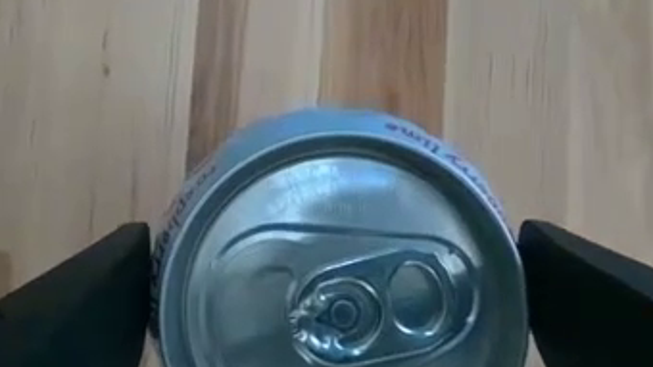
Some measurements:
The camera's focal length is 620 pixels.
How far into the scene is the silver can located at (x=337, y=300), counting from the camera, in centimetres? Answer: The estimated depth of the silver can located at (x=337, y=300) from the camera is 9.5 centimetres.
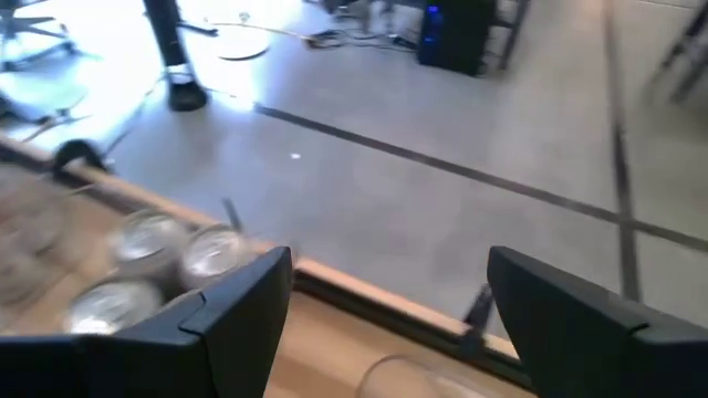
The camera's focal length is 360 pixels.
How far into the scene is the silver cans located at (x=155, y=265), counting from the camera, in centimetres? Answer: The estimated depth of the silver cans located at (x=155, y=265) from the camera is 30.0 centimetres.
